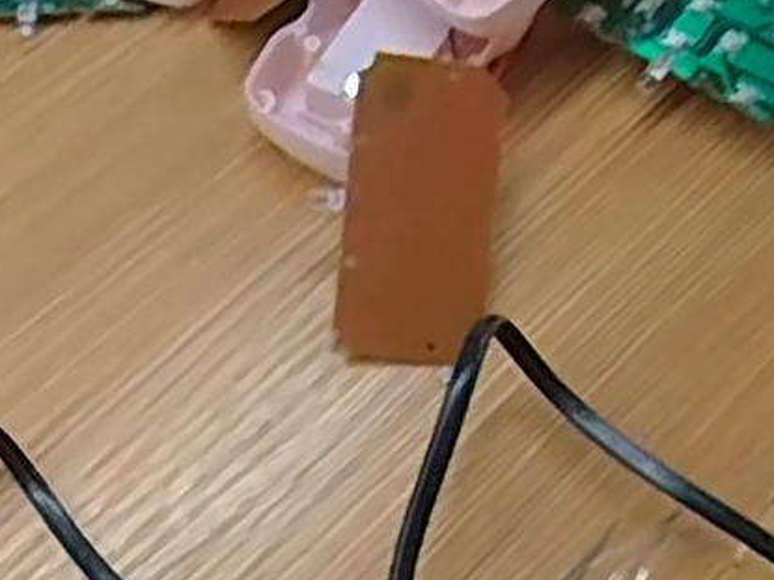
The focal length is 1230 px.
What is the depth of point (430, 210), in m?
0.30
